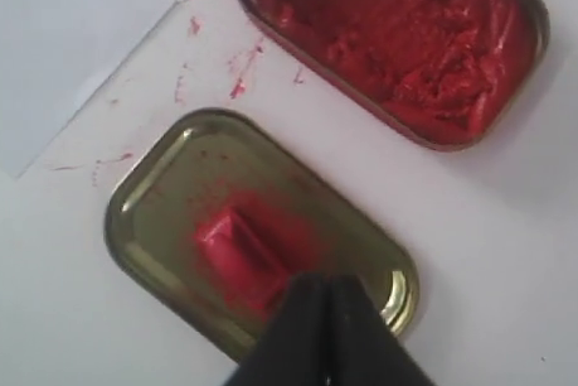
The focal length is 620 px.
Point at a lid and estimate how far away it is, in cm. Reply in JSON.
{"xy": [163, 212], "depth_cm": 27.5}
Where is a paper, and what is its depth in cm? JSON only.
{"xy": [24, 22], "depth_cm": 27.4}
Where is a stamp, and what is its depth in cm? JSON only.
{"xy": [238, 246], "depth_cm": 25.3}
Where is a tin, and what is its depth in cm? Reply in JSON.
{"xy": [394, 22], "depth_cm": 28.2}
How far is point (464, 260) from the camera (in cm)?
28.7
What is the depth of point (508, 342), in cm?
28.7
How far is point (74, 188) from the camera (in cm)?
27.5
